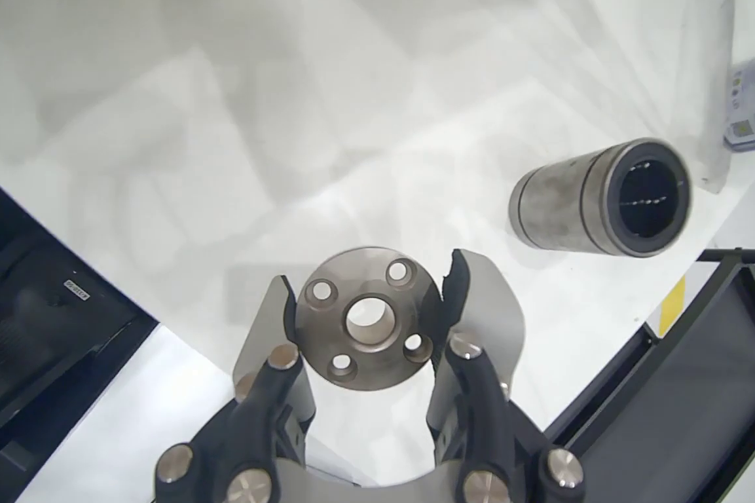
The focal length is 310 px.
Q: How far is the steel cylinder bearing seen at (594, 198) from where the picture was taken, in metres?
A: 0.13 metres
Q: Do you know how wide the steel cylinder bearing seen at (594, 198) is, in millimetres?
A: 48 millimetres
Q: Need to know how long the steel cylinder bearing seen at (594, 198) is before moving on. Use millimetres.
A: 87 millimetres
